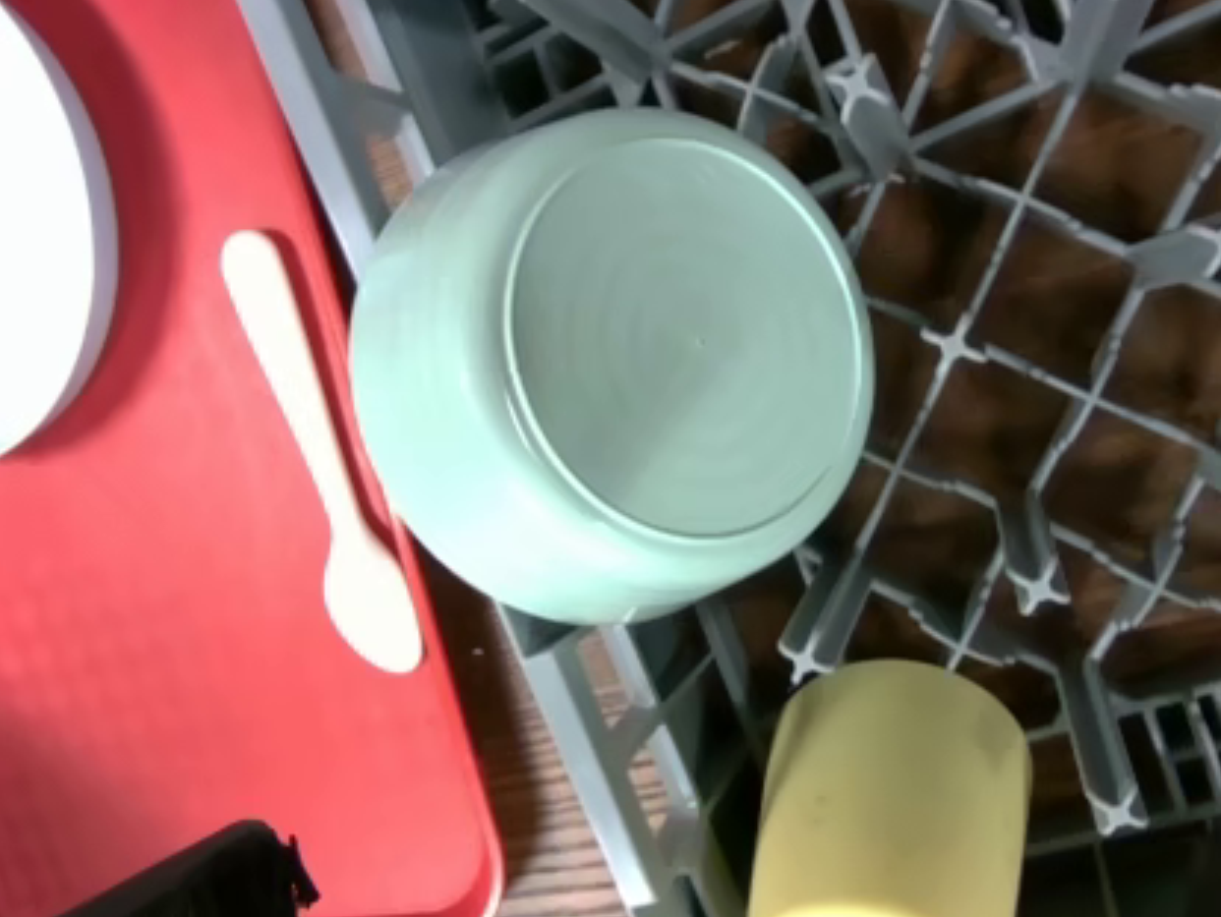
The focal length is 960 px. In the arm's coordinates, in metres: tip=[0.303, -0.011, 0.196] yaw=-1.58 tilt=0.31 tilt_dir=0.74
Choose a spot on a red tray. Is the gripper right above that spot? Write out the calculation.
Red tray: pixel (104, 688)
Going straight down, the gripper lands at: (880, 509)
Gap right in the image ≈ -0.308 m
Gap up in the image ≈ -0.091 m
Image right, in the arm's axes = (cos(yaw), sin(yaw)) = (cos(-1.58), sin(-1.58)) = (-0.009, -1.000)
Image up, in the arm's axes = (-sin(yaw), cos(yaw)) = (1.000, -0.009)
Move = gap right × image right + gap up × image up = -0.308 × (-0.009, -1.000) + (-0.091) × (1.000, -0.009) = (-0.088, 0.309) m
Target = tip + move = (0.303, -0.011) + (-0.088, 0.309) = (0.215, 0.298) m
Distance to move = √((-0.088)² + 0.309²) = 0.321 m
Lined up (within 0.02 m)? 0.321 ≥ 0.02, so no
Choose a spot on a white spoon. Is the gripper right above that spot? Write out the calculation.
White spoon: pixel (367, 588)
Going straight down, the gripper lands at: (880, 509)
Gap right in the image ≈ -0.175 m
Gap up in the image ≈ -0.036 m
Image right, in the arm's axes = (cos(yaw), sin(yaw)) = (cos(-1.58), sin(-1.58)) = (-0.009, -1.000)
Image up, in the arm's axes = (-sin(yaw), cos(yaw)) = (1.000, -0.009)
Move = gap right × image right + gap up × image up = -0.175 × (-0.009, -1.000) + (-0.036) × (1.000, -0.009) = (-0.034, 0.175) m
Target = tip + move = (0.303, -0.011) + (-0.034, 0.175) = (0.269, 0.164) m
Distance to move = √((-0.034)² + 0.175²) = 0.178 m
Lined up (within 0.02 m)? 0.178 ≥ 0.02, so no
